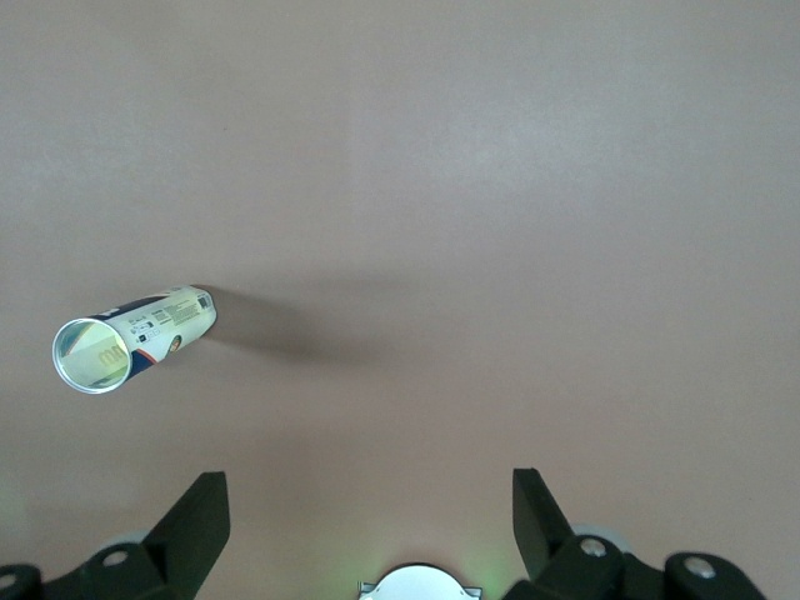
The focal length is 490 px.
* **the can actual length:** 20cm
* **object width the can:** 7cm
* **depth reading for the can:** 51cm
